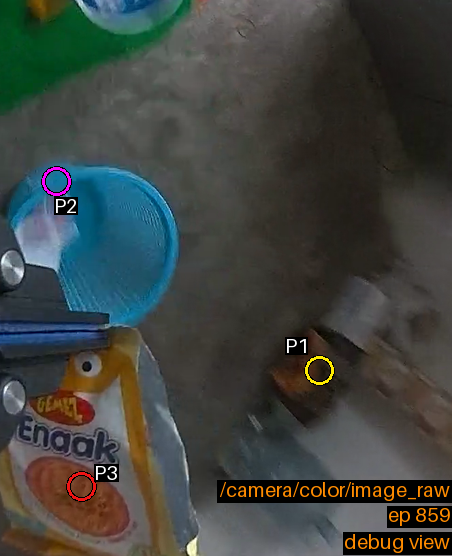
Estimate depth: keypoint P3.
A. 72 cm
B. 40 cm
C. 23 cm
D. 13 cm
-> D
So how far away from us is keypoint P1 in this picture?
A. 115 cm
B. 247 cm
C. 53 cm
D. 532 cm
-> A
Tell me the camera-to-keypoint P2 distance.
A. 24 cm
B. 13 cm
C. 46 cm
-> C
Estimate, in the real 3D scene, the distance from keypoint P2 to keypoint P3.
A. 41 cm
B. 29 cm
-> A
